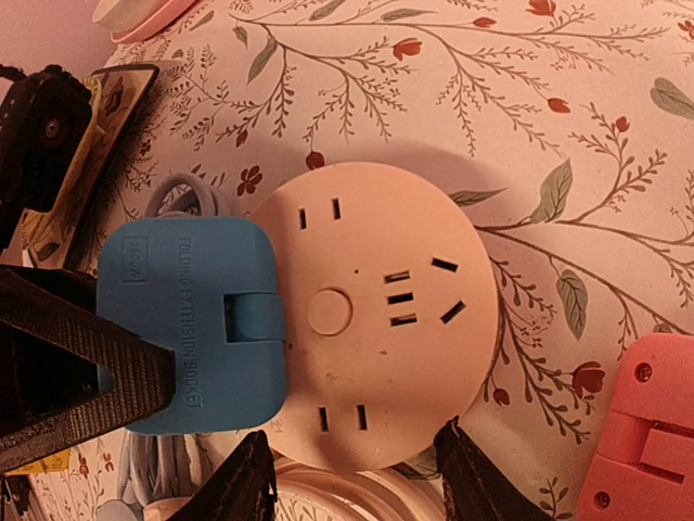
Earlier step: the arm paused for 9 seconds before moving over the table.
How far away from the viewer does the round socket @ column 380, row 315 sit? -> 10.6 cm
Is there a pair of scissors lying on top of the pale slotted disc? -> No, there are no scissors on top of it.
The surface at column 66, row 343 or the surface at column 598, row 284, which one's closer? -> The surface at column 66, row 343
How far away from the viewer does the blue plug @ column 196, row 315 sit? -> 9.3 cm
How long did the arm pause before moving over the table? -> 9 seconds
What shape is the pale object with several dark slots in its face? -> It is round, like a disc.
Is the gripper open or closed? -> The gripper is open, with its dark fingers apart.
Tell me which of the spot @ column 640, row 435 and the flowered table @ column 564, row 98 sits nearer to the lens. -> The spot @ column 640, row 435
